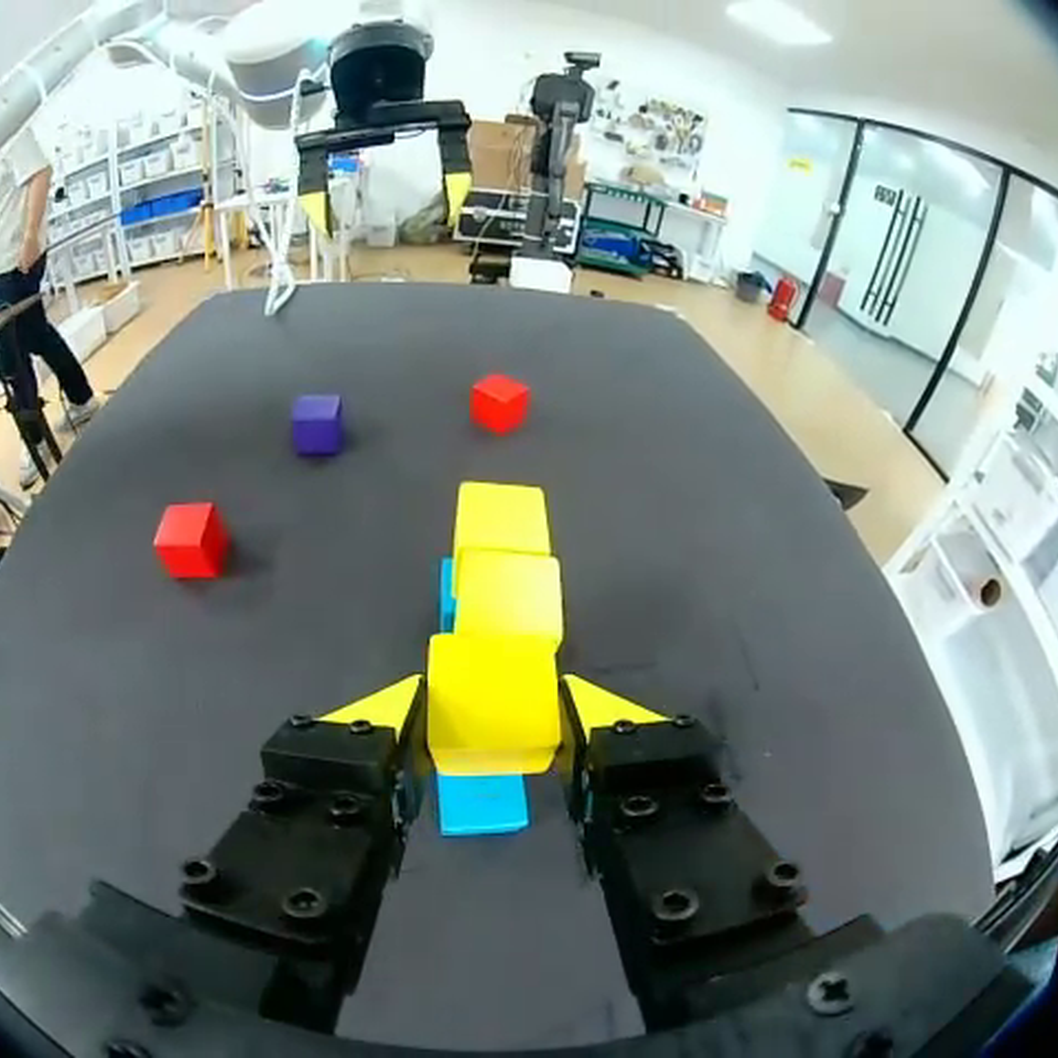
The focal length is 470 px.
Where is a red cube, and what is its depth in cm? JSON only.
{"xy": [190, 541], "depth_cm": 19.6}
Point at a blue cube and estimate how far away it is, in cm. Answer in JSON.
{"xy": [479, 805], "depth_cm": 13.8}
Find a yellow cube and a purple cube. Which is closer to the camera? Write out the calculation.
Yellow cube: pixel (508, 594), depth ≈ 13.2 cm
Purple cube: pixel (316, 417), depth ≈ 27.8 cm
Depths: 13.2 < 27.8
Answer: yellow cube
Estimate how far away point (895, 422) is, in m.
2.625
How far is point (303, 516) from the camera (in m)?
0.256
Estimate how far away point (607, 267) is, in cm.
352.5
